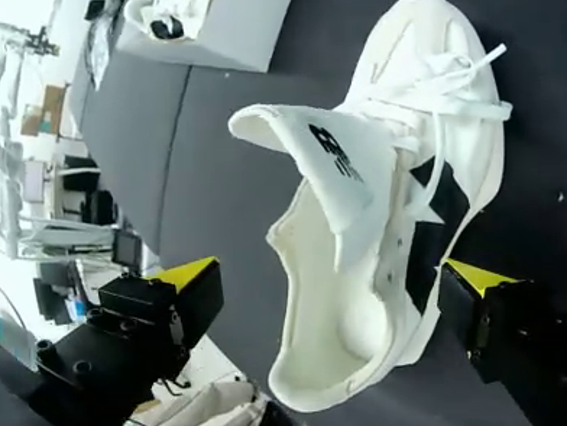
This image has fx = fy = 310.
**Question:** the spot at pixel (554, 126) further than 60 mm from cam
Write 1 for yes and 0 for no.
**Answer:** 1

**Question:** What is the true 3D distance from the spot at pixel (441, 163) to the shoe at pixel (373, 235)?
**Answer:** Looks like 62 mm.

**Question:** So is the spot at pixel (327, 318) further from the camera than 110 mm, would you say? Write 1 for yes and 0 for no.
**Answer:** 1

